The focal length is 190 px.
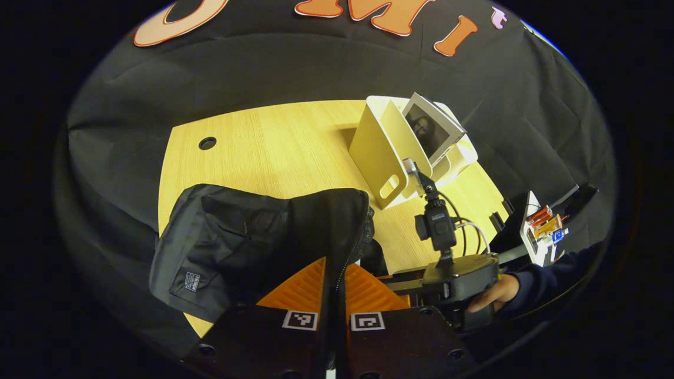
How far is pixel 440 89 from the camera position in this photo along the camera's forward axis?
633mm

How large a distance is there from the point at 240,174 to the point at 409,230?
456mm

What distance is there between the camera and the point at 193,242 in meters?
0.249

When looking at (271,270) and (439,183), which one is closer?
(271,270)

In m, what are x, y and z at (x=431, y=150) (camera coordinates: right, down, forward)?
(0.235, -0.108, 0.416)

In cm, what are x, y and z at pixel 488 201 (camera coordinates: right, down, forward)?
(63.5, 6.0, 60.2)

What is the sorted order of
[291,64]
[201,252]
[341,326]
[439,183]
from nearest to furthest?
1. [341,326]
2. [201,252]
3. [291,64]
4. [439,183]

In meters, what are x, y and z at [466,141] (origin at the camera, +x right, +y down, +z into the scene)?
(0.420, -0.175, 0.486)

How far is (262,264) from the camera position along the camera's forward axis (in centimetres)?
27.8

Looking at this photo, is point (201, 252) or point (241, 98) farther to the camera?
point (241, 98)

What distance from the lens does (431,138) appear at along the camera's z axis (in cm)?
40.2

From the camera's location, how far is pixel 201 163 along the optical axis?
409 mm

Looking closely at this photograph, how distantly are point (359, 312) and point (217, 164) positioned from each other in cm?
49.4

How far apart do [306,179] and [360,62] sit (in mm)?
494

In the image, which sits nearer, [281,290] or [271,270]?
[281,290]

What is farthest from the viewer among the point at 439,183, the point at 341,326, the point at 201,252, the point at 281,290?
the point at 439,183

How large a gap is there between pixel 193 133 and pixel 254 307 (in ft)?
2.107

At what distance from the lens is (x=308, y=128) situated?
0.565 metres

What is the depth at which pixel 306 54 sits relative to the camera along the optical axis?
0.409 m

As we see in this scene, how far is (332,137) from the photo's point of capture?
0.565 m

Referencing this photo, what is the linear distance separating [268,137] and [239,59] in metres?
0.285

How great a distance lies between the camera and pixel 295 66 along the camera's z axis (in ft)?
1.445

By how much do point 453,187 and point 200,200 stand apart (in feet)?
2.425
